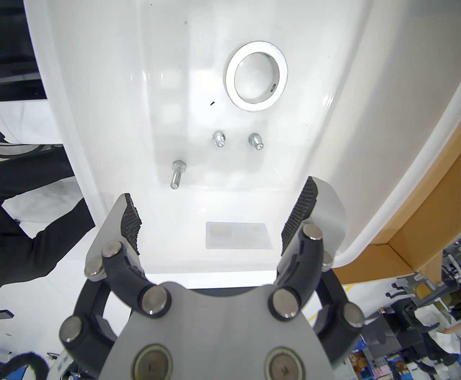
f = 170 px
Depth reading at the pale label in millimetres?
163
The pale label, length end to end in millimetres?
62
